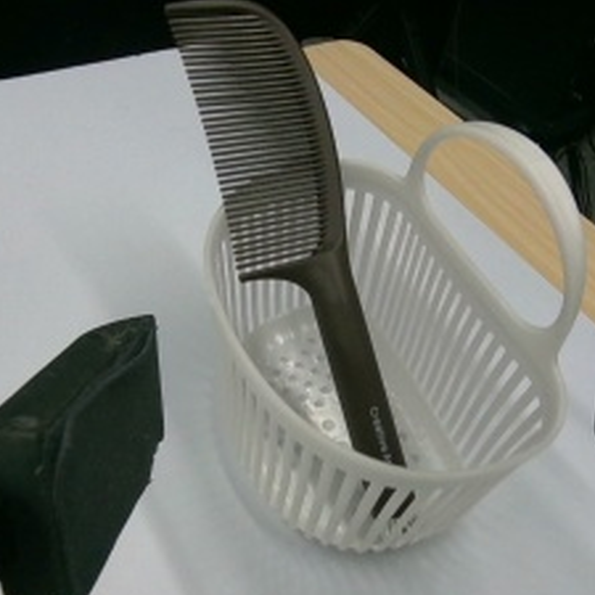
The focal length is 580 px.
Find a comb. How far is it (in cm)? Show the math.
Pixel: (281, 167)
Edge pixels: (233, 249), (345, 218)
Apparent size = √((345 - 233)² + (249 - 218)²) = 116 px
Actual size ≈ 4.4 cm
Distance from the camera = focal length × actual size / apparent size = 580 × 4.4 / 116 = 22.0 cm
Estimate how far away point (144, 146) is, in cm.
38.1
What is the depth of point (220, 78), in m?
0.204
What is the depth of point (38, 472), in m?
0.061
